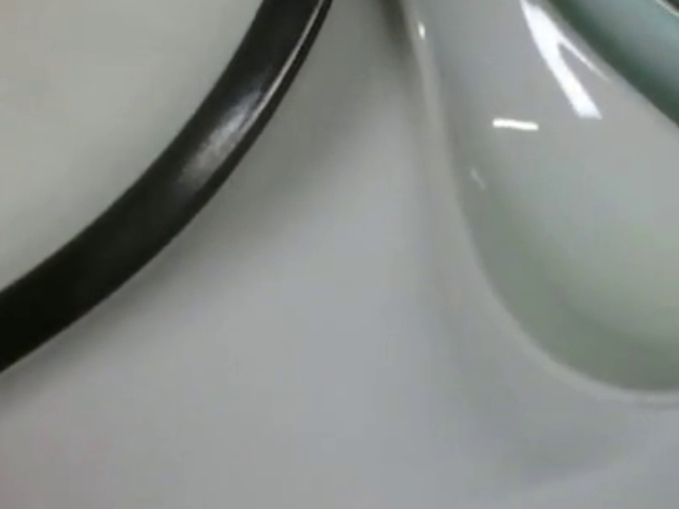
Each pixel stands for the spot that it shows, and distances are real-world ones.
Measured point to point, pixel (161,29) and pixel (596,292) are 0.069 m apart.
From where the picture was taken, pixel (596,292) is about 0.209 m away.
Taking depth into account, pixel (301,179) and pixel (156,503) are 0.047 m apart.
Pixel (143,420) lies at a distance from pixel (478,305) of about 0.047 m.
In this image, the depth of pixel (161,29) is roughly 0.193 m.
